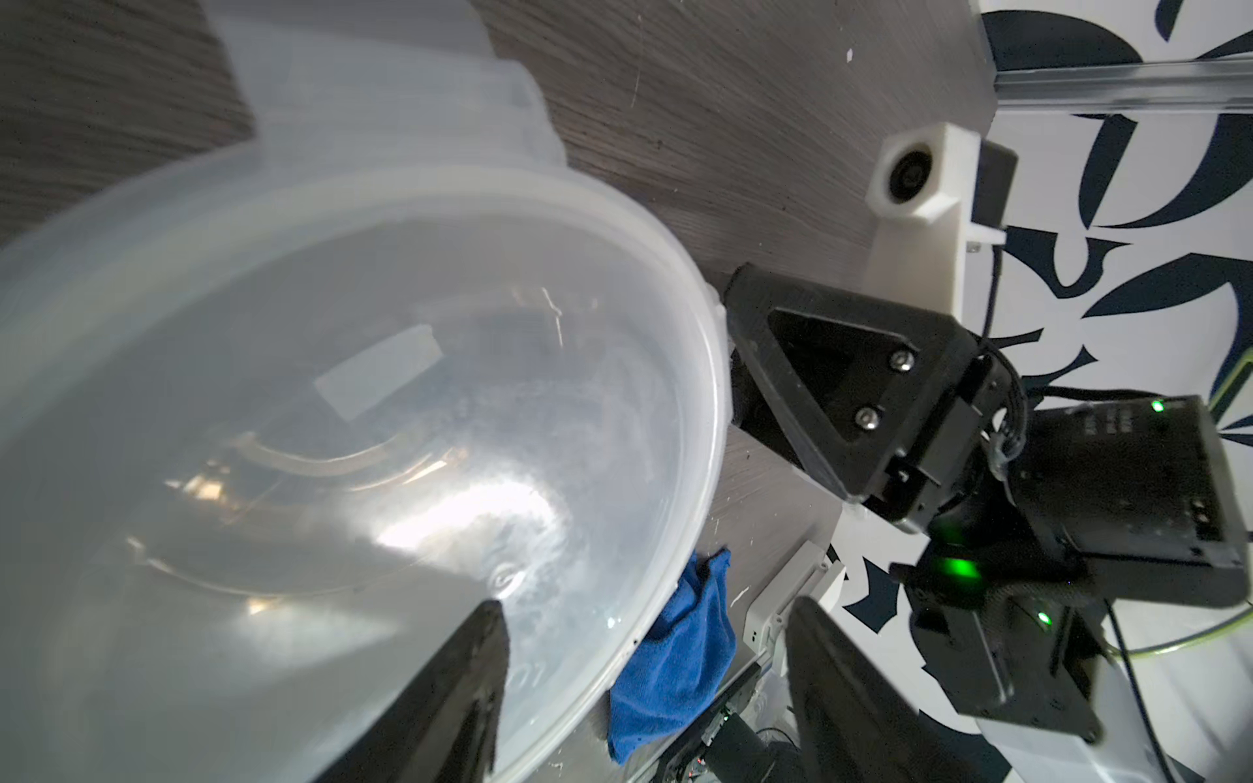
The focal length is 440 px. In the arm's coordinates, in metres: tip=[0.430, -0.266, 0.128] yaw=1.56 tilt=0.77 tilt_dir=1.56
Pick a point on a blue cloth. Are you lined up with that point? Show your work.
Blue cloth: pixel (677, 663)
Where the gripper would land if lowered vertically: (440, 424)
Offset right in the image ≈ 0.109 m
Offset up in the image ≈ -0.224 m
Image right, in the arm's axes = (cos(yaw), sin(yaw)) = (cos(1.56), sin(1.56)) = (0.011, 1.000)
Image up, in the arm's axes = (-sin(yaw), cos(yaw)) = (-1.000, 0.011)
Move = offset right × image right + offset up × image up = 0.109 × (0.011, 1.000) + (-0.224) × (-1.000, 0.011) = (0.225, 0.107) m
New position = tip + move = (0.430, -0.266) + (0.225, 0.107) = (0.655, -0.159) m
Length of the move = √(0.225² + 0.107²) = 0.249 m
Lined up (within 0.02 m)? 0.249 ≥ 0.02, so no
